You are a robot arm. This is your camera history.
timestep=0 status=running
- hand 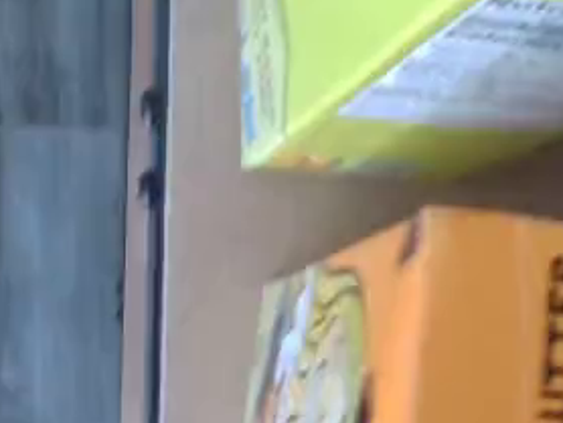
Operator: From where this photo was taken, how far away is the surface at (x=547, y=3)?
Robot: 143 mm.
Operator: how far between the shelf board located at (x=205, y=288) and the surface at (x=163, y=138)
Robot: 39 mm.
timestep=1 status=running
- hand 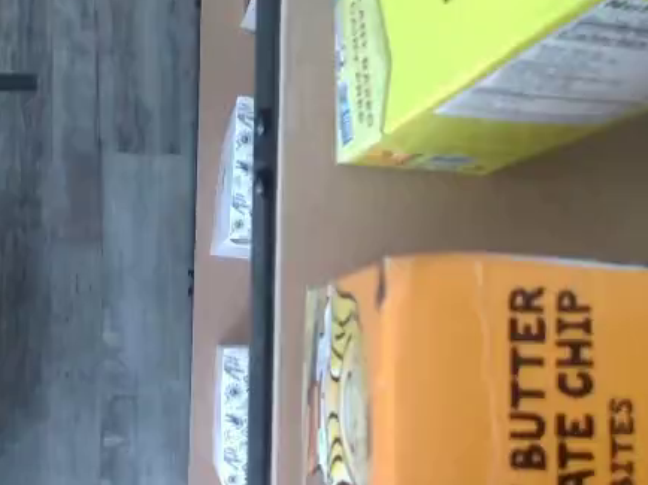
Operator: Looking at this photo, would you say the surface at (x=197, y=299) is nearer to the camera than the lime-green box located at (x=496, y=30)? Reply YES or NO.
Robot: NO.
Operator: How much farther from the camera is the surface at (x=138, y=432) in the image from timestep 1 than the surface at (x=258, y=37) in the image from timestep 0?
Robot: 708 mm.
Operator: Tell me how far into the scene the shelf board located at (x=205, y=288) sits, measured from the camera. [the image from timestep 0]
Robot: 277 mm.
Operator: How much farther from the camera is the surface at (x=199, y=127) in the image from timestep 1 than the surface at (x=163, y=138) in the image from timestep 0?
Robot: 649 mm.
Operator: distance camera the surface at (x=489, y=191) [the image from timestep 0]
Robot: 292 mm.
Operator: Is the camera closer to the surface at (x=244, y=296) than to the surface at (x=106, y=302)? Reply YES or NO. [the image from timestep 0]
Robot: YES.
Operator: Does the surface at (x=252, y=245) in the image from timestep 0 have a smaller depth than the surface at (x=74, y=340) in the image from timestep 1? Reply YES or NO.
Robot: YES.
